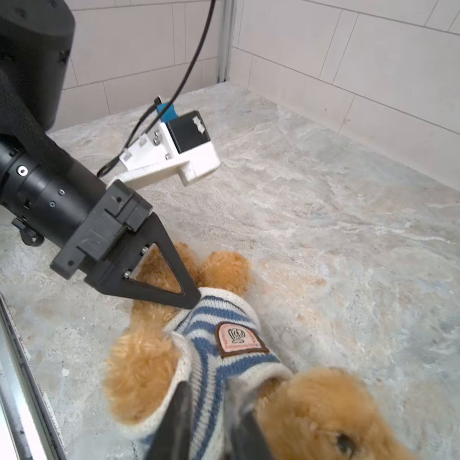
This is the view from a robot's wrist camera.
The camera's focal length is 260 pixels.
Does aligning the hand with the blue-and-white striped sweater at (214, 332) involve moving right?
Yes
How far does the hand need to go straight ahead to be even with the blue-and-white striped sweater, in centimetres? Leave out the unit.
7.6
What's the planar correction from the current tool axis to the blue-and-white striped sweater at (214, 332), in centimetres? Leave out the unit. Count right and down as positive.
(1.0, 4.5)
